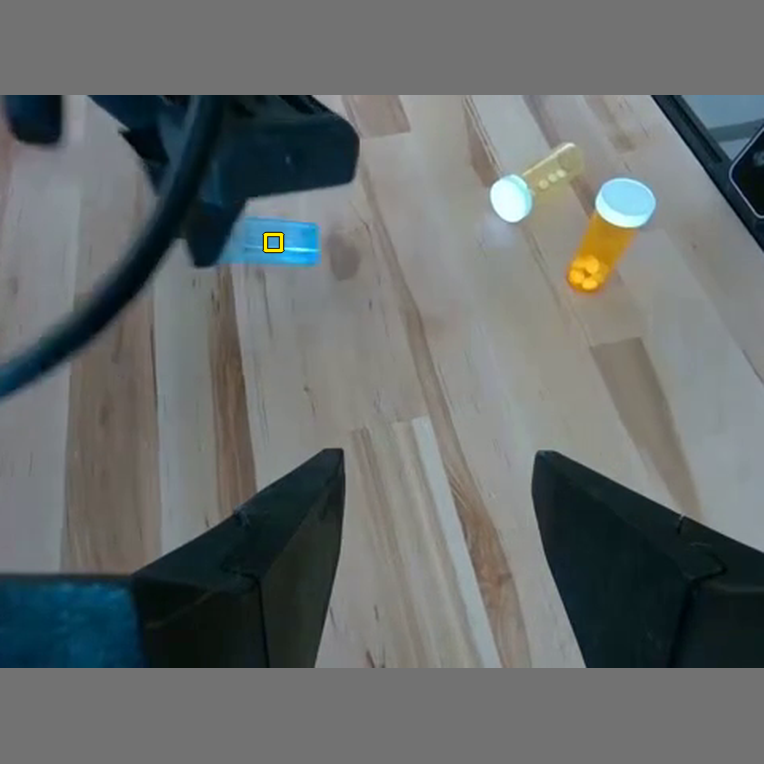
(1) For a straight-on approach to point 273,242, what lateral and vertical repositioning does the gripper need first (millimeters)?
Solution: left: 79 mm; up: 34 mm
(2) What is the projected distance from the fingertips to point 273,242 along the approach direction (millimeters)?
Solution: 187 mm
